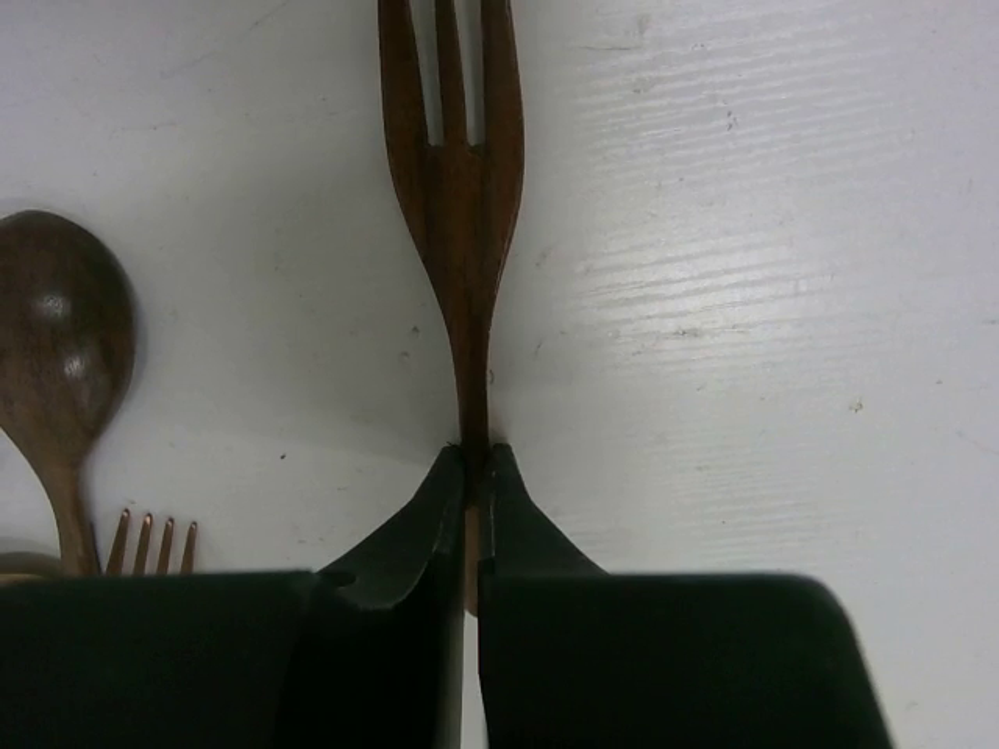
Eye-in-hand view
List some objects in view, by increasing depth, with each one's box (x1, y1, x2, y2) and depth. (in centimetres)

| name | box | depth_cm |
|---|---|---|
| copper metal fork | [379, 0, 524, 610] | 11.3 |
| brown wooden spoon | [0, 211, 134, 574] | 12.1 |
| copper metal fork | [105, 510, 197, 576] | 17.0 |

